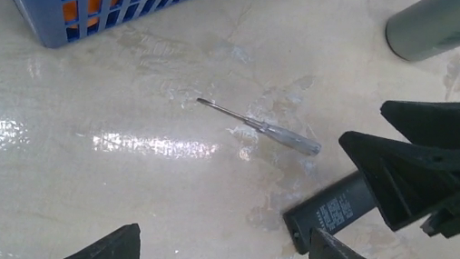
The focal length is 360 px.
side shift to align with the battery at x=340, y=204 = right: 11.2 centimetres
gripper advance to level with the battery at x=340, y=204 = 14.4 centimetres
